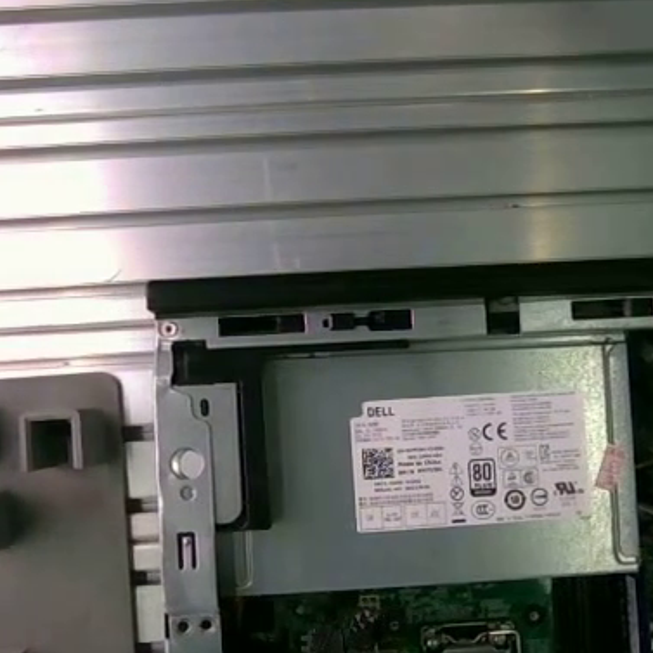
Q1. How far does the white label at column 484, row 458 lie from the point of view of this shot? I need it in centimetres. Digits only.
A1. 22.4

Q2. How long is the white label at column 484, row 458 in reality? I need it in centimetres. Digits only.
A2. 7.6

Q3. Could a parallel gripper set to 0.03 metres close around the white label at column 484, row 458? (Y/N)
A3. N

